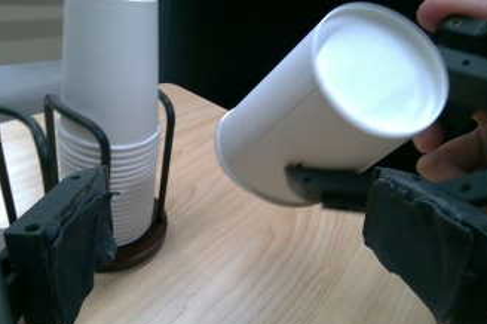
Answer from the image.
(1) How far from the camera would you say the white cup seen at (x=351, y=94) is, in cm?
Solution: 12.3 cm
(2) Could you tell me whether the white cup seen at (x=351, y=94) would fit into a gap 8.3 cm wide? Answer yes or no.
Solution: Yes
